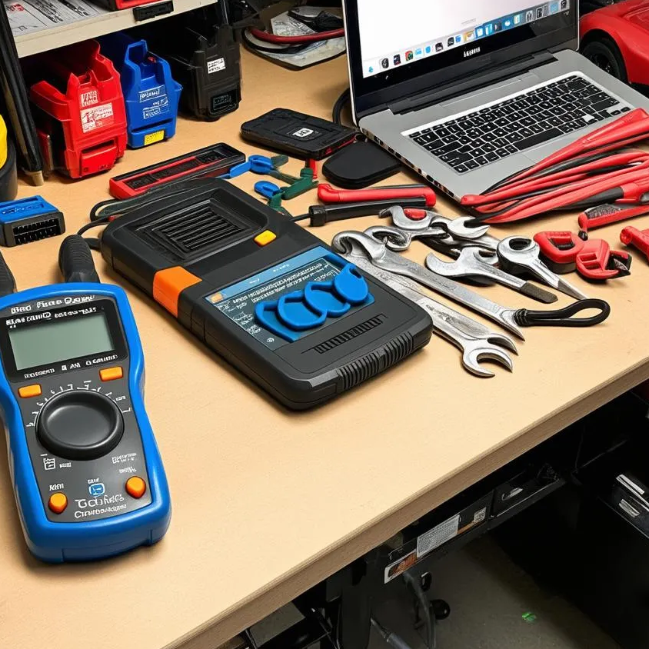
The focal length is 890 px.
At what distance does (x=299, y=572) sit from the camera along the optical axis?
644 mm

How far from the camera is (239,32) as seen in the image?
1.23m

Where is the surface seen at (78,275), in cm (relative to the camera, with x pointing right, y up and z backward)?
(-22, 4, -81)

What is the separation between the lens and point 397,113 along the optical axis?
1127 millimetres

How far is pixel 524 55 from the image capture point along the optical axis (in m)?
1.24

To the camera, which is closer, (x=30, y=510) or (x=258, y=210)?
(x=30, y=510)

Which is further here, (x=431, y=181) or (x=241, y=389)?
(x=431, y=181)

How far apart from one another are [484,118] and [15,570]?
31.0 inches

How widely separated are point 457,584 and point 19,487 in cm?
97

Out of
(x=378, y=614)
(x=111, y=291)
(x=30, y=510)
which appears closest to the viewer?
(x=30, y=510)

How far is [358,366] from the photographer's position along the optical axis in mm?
752

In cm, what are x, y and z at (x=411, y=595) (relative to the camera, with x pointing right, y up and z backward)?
(13, -41, -134)

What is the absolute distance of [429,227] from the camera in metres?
0.97

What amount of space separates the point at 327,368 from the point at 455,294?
0.20m

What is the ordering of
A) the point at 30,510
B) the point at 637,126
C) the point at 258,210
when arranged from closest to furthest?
1. the point at 30,510
2. the point at 258,210
3. the point at 637,126

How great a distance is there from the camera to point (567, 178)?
103 cm

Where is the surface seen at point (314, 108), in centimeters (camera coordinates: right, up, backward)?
(-1, 29, -122)

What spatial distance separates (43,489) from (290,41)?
933 mm

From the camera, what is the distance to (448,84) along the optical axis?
1171mm

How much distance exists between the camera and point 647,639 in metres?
1.26

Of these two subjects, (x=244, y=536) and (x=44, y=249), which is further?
(x=44, y=249)

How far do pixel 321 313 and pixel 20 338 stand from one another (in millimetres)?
253

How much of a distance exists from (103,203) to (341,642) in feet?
1.86
